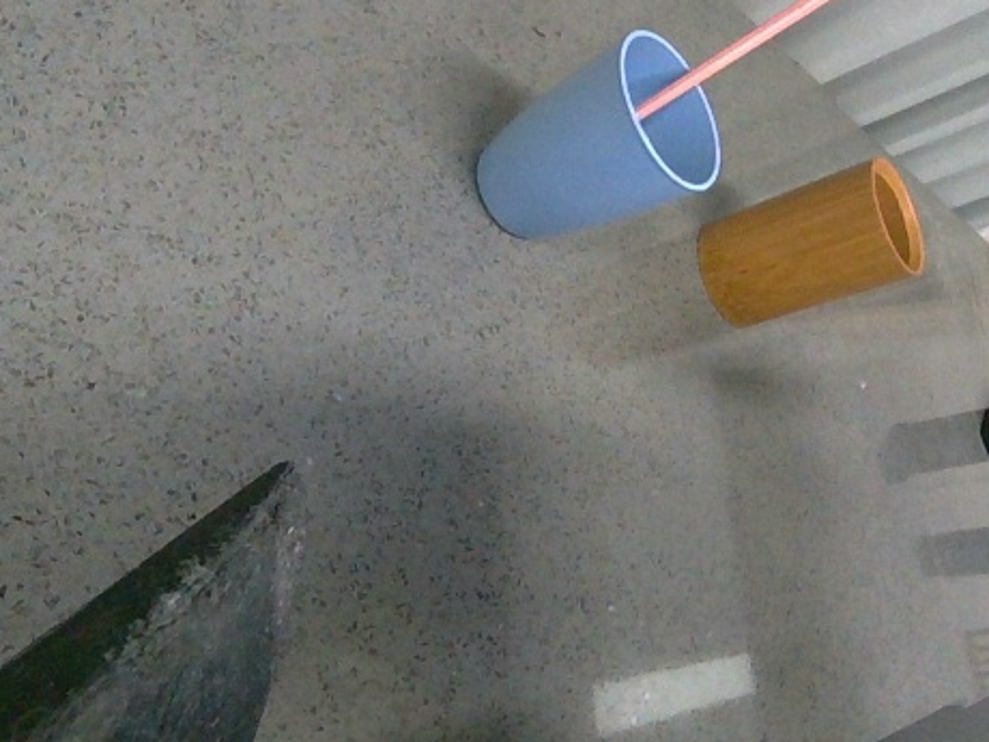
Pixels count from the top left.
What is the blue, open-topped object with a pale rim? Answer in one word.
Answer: Cup
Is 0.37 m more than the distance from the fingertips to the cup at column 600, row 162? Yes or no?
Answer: Yes.
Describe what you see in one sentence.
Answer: A blue cup with a pink stick in it and a brown wood-look cup stand on a grey speckled surface, with part of a dark gripper at the lower left.
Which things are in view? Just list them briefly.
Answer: Blue cup, pink stick, brown cup, dark gripper finger, speckled surface
